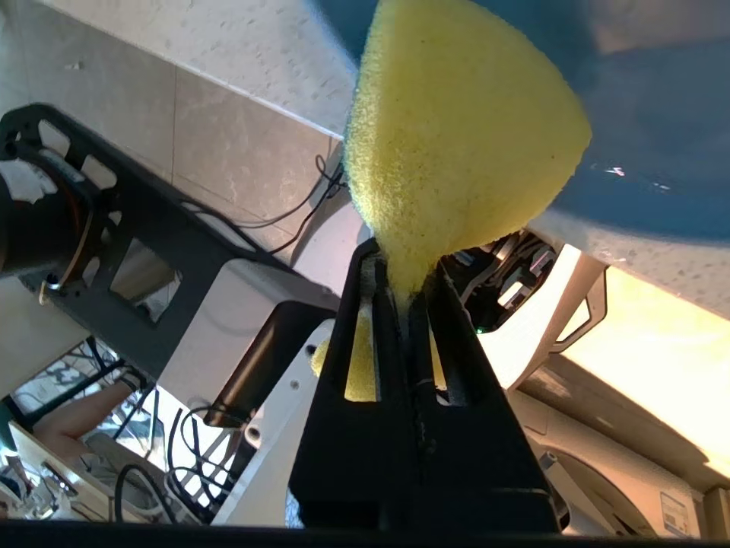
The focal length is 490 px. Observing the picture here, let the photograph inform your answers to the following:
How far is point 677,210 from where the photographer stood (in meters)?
0.22

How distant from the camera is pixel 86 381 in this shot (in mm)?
2053

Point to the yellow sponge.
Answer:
(460, 144)

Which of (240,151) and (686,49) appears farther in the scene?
(240,151)

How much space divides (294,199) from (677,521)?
1.21m

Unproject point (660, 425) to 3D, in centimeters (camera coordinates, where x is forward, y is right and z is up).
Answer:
(120.9, 71.7, -36.9)

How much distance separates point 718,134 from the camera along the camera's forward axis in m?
0.20

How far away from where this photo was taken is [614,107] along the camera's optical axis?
213 mm

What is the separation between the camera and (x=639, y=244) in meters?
0.24

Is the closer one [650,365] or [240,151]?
[650,365]

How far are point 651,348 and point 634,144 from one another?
3.612ft

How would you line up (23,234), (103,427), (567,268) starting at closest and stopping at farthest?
(23,234)
(567,268)
(103,427)

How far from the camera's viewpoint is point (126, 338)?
1.366 feet

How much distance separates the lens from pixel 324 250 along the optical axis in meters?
1.08

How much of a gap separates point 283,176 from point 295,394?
1.04 metres

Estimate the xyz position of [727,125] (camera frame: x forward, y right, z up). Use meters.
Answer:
(0.202, 0.146, 0.060)

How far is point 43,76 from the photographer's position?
152.9 cm

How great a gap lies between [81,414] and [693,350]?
2053mm
